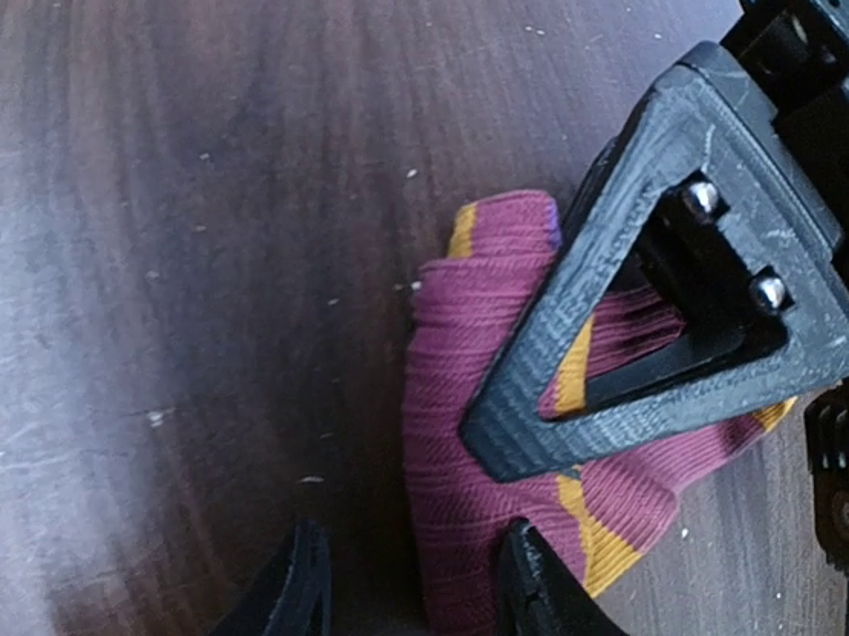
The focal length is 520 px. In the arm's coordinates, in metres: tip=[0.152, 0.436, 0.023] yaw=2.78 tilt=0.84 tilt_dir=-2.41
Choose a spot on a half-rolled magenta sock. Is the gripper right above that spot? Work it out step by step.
Half-rolled magenta sock: at (603, 517)
Spot straight below the gripper: (399, 537)
Offset right in the picture ~ 0.054 m
Offset up in the picture ~ -0.003 m
Picture right, in the arm's axes = (cos(yaw), sin(yaw)) = (cos(2.78), sin(2.78)) = (-0.935, 0.354)
Picture up, in the arm's axes = (-sin(yaw), cos(yaw)) = (-0.354, -0.935)
Move = offset right * picture right + offset up * picture up = 0.054 * (-0.935, 0.354) + (-0.003) * (-0.354, -0.935) = (-0.049, 0.022) m
Target = tip + move = (0.152, 0.436) + (-0.049, 0.022) = (0.103, 0.458) m
Distance to move = sqrt((-0.049)**2 + 0.022**2) = 0.054 m
Lined up (within 0.02 m)? 0.054 >= 0.02, so no
